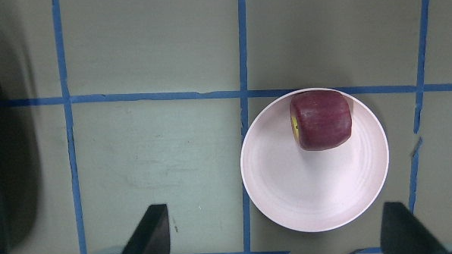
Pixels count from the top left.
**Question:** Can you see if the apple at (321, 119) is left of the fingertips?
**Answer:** No.

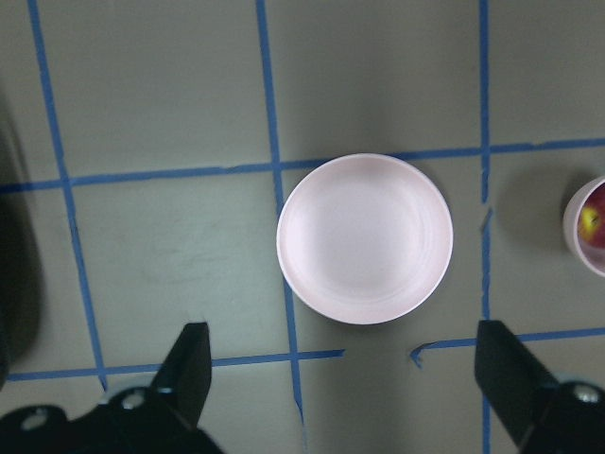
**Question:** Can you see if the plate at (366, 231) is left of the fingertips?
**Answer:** No.

